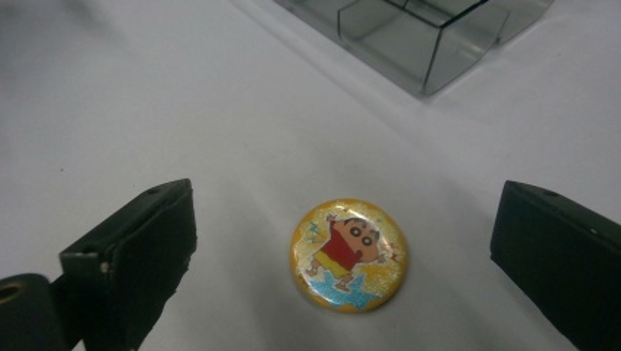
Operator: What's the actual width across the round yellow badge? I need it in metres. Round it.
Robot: Around 0.04 m.
